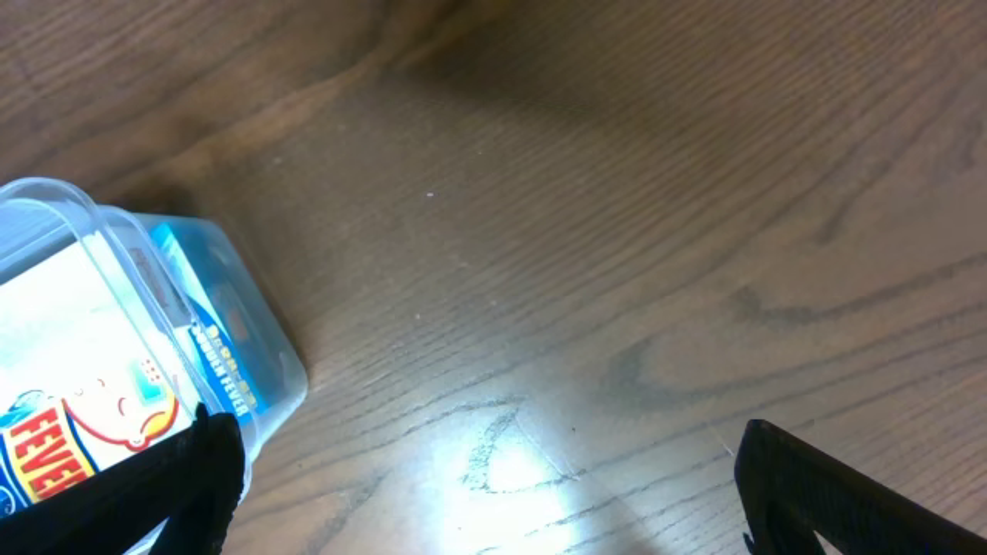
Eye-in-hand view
What is the remaining forward travel for the fingers to reach the container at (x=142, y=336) in inches? Leave out the unit. 3.7
I need to line up with the container. How far sideways in inches? Leave out the unit. Count left as positive. 5.4
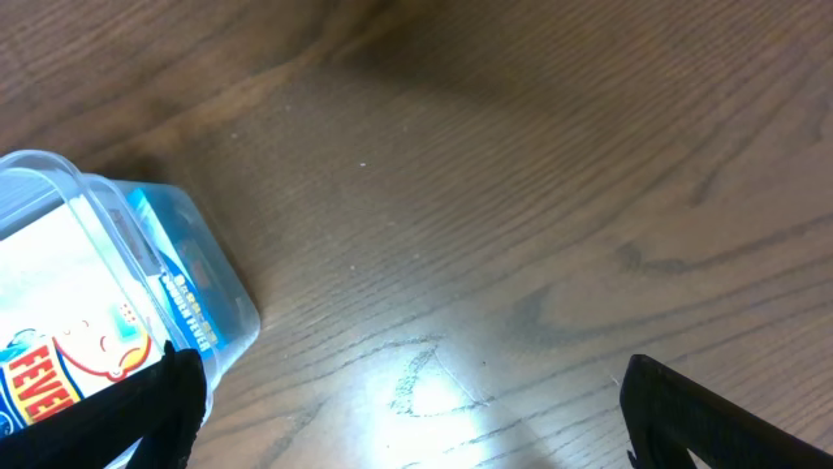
What is the remaining forward travel for the fingers to reach the container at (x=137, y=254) in inches? Leave out the unit. 4.3
I need to line up with the container. How far sideways in inches? Leave out the unit. Positive means left. 5.3
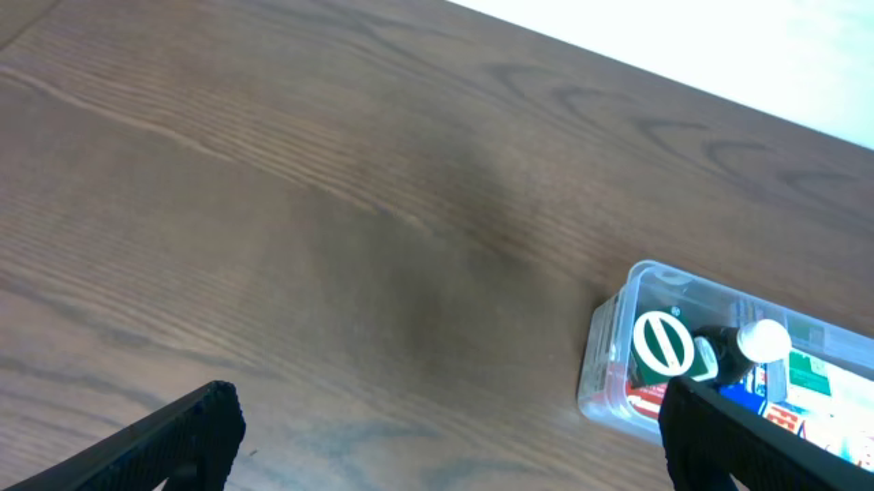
What is the remaining forward travel for the fingers to reach the container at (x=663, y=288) in inches? Leave out the unit. 10.0
I need to line up with the white cap at (x=762, y=336). How far sideways in inches? Leave out the unit. Use signs: + is left. -9.7
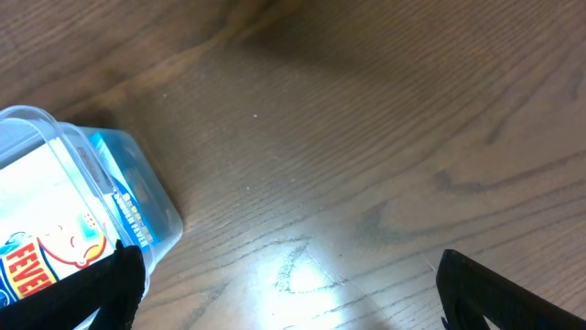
What is the remaining forward travel for the fingers to reach the container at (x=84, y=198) in inches? Leave out the unit. 3.7
I need to line up with the container. How far sideways in inches? Leave out the unit. Use signs: + is left. 5.3
